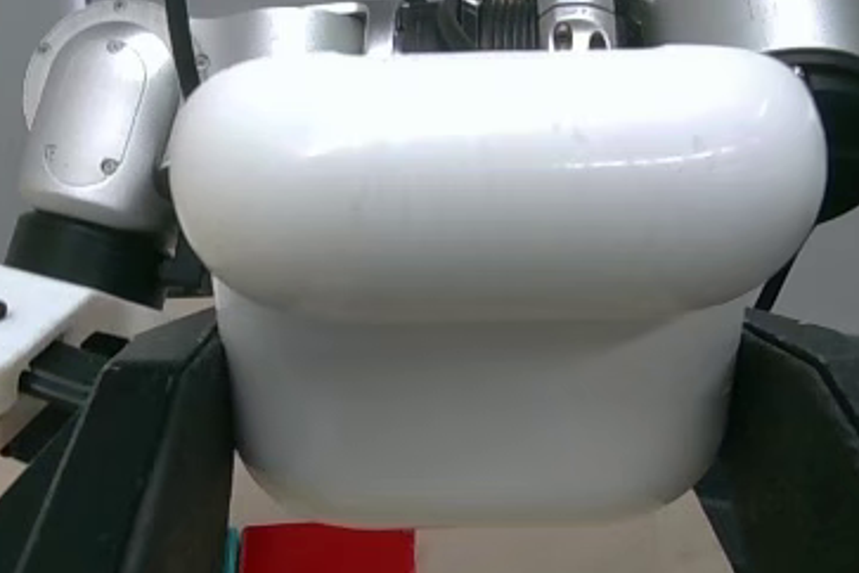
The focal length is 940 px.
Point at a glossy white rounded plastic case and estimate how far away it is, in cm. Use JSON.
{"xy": [483, 261], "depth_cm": 7.3}
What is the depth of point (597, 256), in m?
0.073
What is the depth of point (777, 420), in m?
0.084
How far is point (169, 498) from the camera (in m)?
0.071
